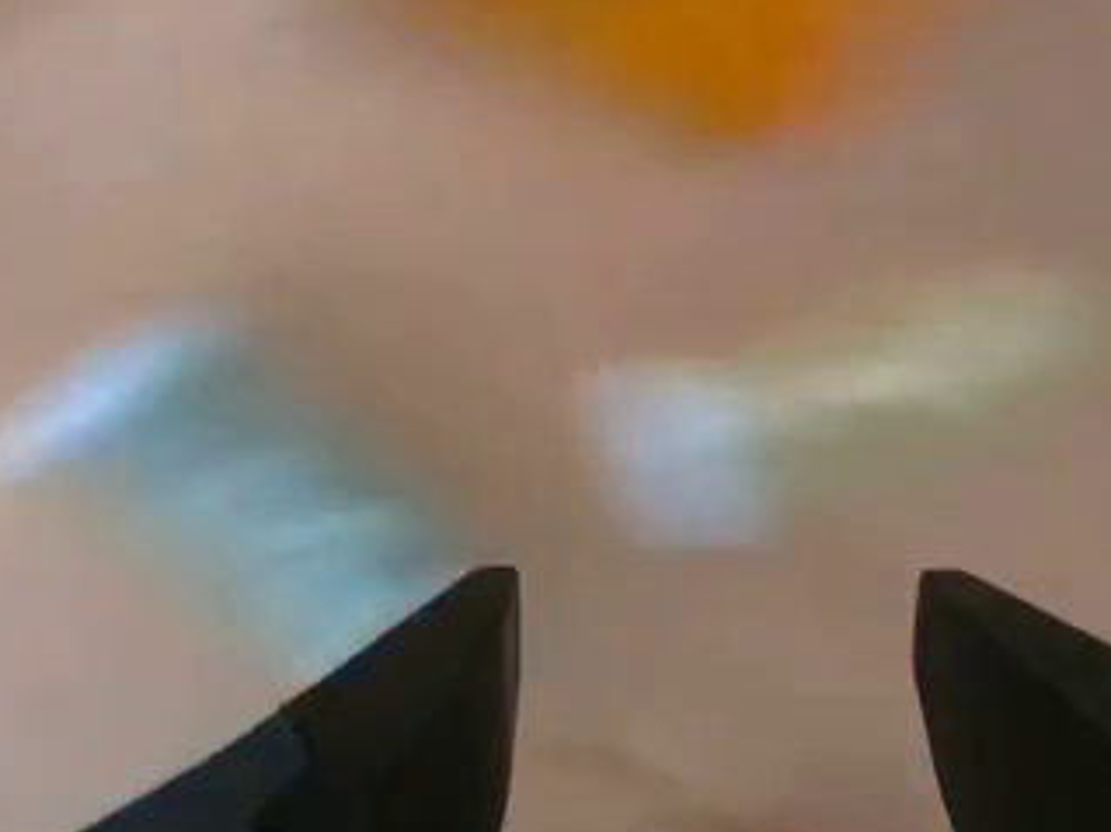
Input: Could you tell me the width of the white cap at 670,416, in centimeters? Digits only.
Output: 2.4
